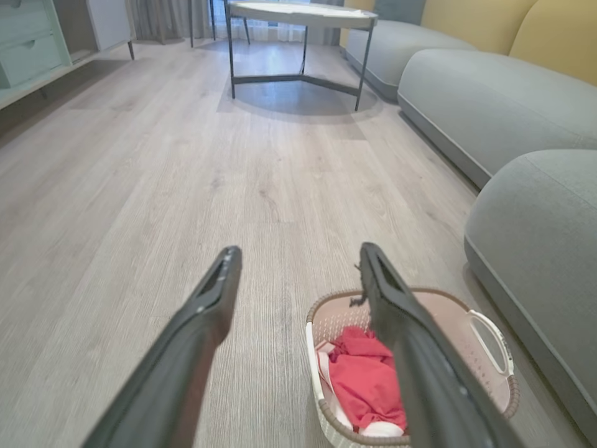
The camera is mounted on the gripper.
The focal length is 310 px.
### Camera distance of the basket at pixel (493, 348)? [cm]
Around 46.4cm

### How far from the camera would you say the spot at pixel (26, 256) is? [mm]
Around 761mm

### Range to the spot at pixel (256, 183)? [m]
Around 1.065m

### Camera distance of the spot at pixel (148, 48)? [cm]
Around 260.1cm

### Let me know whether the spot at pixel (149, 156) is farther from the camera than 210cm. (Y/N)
N

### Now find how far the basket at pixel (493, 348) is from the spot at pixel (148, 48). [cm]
Around 320.0cm

